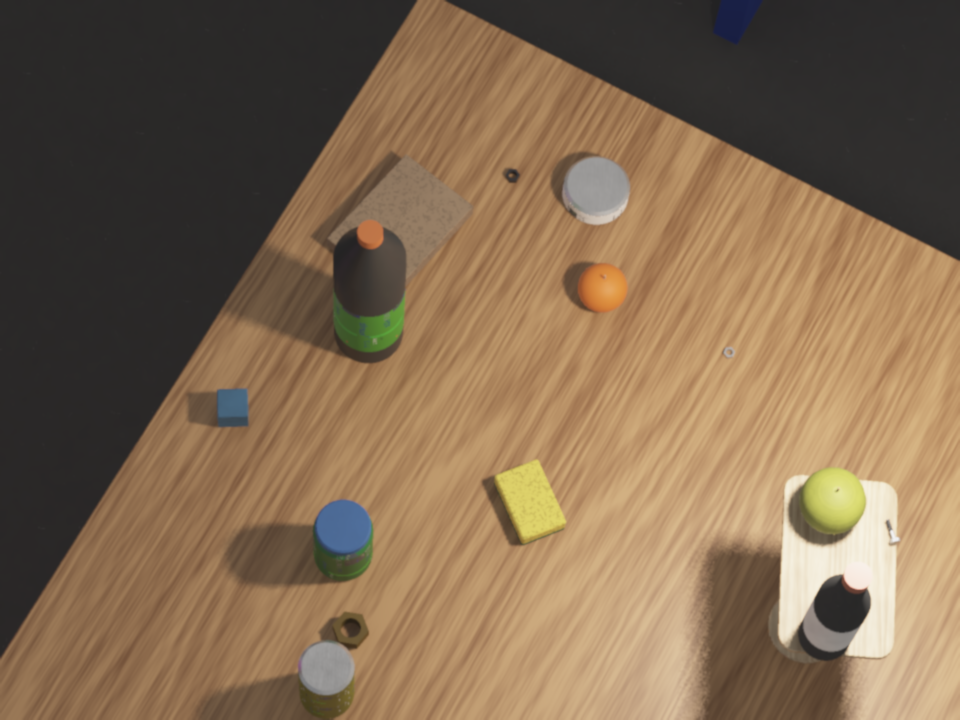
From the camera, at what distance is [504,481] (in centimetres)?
351.1

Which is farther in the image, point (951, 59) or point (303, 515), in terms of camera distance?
point (951, 59)

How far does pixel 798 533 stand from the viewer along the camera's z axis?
3.261 m

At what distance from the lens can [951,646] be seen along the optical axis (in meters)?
3.488

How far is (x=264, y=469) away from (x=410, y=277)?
0.312 m

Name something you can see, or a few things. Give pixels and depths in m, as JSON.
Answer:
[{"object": "can", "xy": [596, 190], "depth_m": 3.653}, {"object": "nut", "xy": [350, 619], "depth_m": 3.453}]

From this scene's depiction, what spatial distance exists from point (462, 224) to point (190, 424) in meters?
0.438

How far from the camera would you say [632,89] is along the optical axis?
480.7 cm

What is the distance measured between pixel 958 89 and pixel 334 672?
198.5 centimetres

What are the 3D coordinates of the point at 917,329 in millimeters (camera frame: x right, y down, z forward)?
(559, -39, 3640)

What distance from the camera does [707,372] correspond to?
141.96 inches

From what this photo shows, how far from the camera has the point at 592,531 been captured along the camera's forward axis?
3.522m

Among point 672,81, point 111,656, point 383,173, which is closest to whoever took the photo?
point 111,656

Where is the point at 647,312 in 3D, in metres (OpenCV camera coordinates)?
(0.214, -0.061, 3.632)

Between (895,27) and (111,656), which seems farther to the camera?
(895,27)

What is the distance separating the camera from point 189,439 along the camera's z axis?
11.625 feet

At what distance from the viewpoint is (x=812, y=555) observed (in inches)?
128.05

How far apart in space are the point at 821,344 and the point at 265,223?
1338 millimetres
